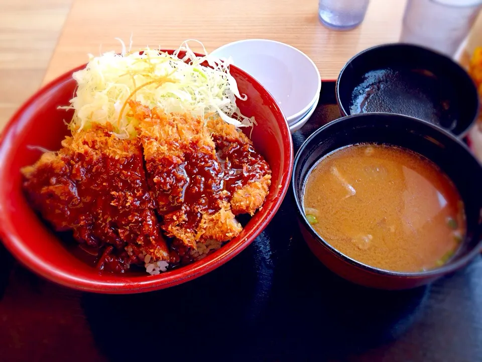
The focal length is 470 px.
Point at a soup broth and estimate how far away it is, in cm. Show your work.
Location: (384, 207)
Endpoints: (308, 178), (463, 236)
Size in the image = √((463 − 308)² + (236 − 178)²) = 165 px
True size ≈ 9.1 cm
Depth = focal length × true size ÷ size in the image = 470 × 9.1 ÷ 165 = 25.9 cm
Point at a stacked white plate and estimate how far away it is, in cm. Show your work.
Location: (279, 74)
Endpoints: (237, 41), (316, 104)
Size in the image = √((316 − 237)² + (104 − 41)²) = 101 px
True size ≈ 7.9 cm
Depth = focal length × true size ÷ size in the image = 470 × 7.9 ÷ 101 = 36.8 cm
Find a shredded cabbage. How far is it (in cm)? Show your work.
Location: (152, 88)
Endpoints: (76, 91), (237, 85)
Size in the image = √((237 − 76)² + (91 − 85)²) = 161 px
True size ≈ 9.4 cm
Depth = focal length × true size ÷ size in the image = 470 × 9.4 ÷ 161 = 27.4 cm
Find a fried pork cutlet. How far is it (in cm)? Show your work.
Location: (185, 177)
Endpoints: (155, 108), (214, 239)
Size in the image = √((214 − 155)² + (239 − 108)²) = 144 px
True size ≈ 7.5 cm
Depth = focal length × true size ÷ size in the image = 470 × 7.5 ÷ 144 = 24.5 cm
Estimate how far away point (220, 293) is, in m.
0.263
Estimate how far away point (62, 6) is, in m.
0.450
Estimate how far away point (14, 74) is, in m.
0.404
